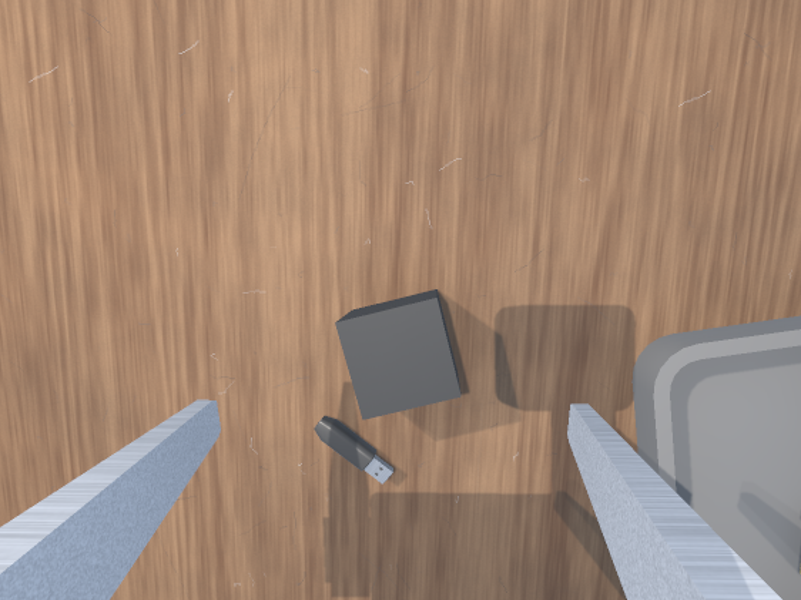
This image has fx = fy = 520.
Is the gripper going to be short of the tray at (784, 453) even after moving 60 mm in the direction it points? yes
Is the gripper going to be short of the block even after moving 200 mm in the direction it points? no
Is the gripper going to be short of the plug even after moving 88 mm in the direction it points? yes
